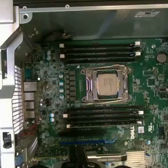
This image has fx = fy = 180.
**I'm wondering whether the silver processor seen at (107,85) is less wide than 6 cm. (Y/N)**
Y.

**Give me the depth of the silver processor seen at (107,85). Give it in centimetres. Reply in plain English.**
From where the picture was taken, the silver processor seen at (107,85) is about 35.0 cm away.

